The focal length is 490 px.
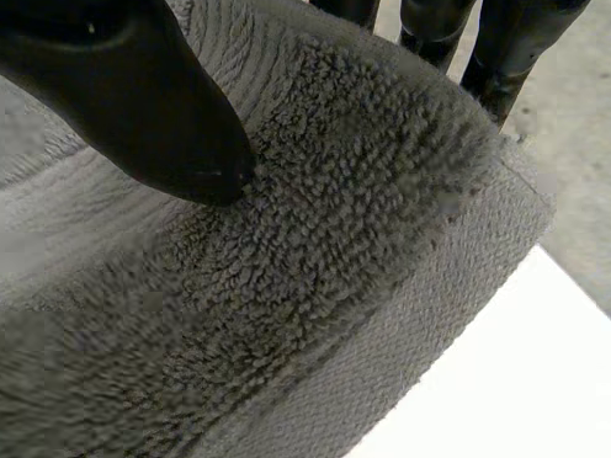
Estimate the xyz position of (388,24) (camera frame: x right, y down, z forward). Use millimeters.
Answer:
(89, -222, 539)

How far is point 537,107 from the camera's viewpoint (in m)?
0.47

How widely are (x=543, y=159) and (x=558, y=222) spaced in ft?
0.20

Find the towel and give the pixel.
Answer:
(258,328)

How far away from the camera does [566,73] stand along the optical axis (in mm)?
451

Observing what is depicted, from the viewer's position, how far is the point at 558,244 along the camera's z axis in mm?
482

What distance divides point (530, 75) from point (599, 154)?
0.10 m

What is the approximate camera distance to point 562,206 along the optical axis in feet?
1.56

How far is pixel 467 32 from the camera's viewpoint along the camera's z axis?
1.617 ft

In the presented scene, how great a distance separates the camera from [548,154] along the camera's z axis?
0.47m

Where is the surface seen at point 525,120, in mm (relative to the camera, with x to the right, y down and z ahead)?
(209, -103, 477)

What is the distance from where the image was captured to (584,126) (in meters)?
0.45

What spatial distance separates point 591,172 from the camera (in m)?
0.46
